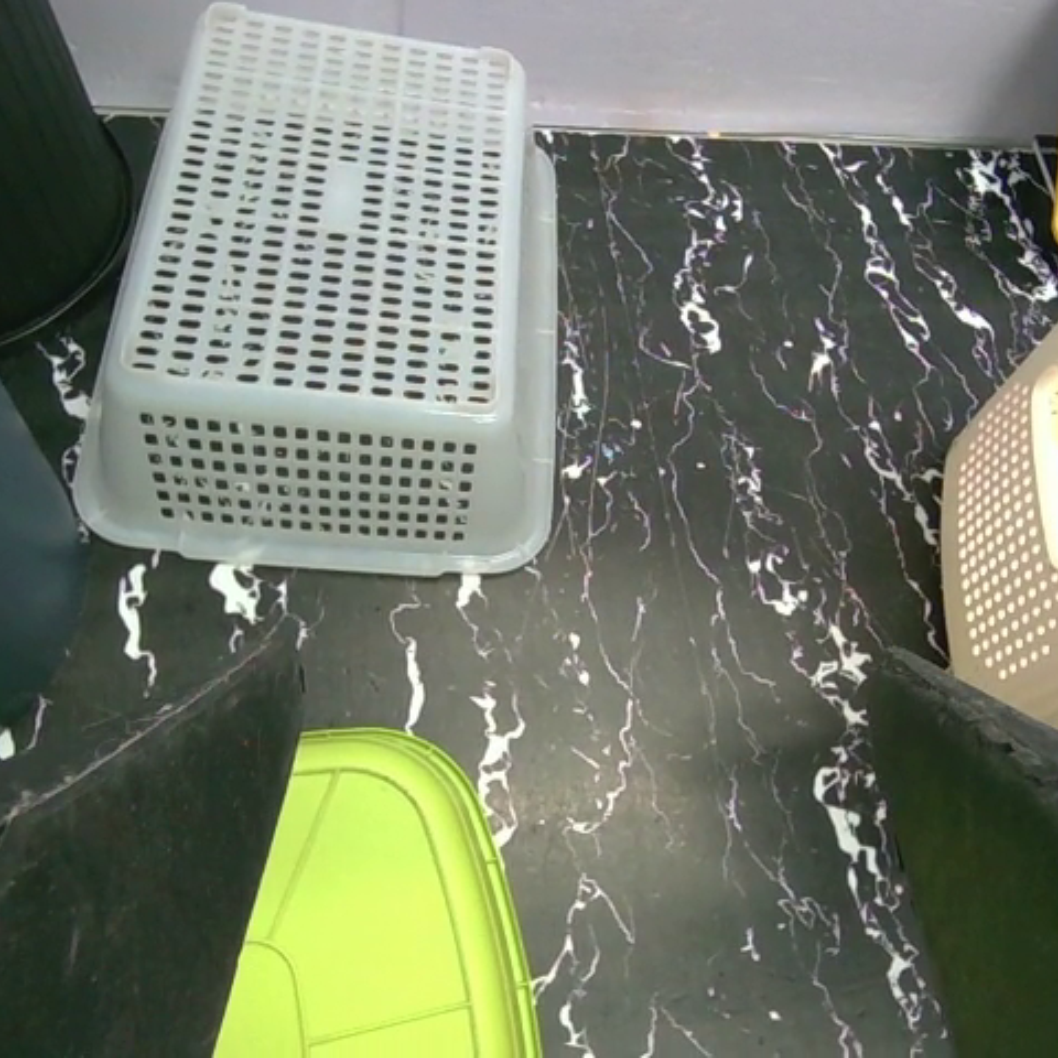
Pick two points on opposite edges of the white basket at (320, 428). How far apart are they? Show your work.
Physical size ≈ 25.3 cm
Edge pixels: (129, 266), (555, 341)
Apparent size = √((555 - 129)² + (341 - 266)²) = 433 px
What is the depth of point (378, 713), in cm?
50.1
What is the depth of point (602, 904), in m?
0.483
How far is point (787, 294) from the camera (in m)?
0.685
